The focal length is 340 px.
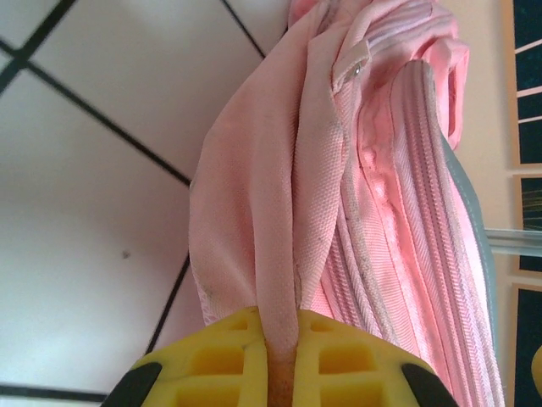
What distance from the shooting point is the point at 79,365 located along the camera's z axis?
12.9cm

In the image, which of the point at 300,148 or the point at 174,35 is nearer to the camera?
the point at 300,148

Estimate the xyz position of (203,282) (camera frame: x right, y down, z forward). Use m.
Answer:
(-0.020, 0.024, 0.103)

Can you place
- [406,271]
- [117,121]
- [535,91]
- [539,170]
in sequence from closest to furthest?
[406,271]
[117,121]
[535,91]
[539,170]

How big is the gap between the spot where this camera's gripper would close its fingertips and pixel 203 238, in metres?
0.03

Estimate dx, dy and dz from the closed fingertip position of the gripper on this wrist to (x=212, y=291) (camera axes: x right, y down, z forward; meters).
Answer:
(-0.019, -0.008, 0.008)

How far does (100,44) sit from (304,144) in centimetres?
10.0

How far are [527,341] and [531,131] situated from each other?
44.3 cm

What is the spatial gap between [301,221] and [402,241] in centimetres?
4.7

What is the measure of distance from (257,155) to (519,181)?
2.214 ft

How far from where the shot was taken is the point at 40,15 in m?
0.12

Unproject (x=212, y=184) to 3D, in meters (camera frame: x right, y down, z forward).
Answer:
(-0.018, -0.007, 0.105)

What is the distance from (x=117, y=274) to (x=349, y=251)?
98 mm

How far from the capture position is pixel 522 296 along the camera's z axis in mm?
708

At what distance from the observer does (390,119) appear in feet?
0.37

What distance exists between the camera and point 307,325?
3.12 inches

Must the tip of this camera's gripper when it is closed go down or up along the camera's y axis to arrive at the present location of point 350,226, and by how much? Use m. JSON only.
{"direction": "up", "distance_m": 0.028}

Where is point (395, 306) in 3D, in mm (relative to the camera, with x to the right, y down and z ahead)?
(42, 34, 113)

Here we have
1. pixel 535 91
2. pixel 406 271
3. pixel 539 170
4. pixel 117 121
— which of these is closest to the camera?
pixel 406 271

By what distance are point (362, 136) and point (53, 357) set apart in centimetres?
13.7

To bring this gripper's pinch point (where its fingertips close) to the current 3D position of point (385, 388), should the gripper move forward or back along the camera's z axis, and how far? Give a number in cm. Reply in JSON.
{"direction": "back", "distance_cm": 3.7}

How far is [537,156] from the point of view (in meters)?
0.53

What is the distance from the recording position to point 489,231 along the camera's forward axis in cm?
77.5

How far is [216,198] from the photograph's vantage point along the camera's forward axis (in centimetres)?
10.3

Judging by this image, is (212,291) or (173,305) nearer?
(212,291)

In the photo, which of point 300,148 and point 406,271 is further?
point 406,271

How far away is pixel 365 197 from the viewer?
11.3cm
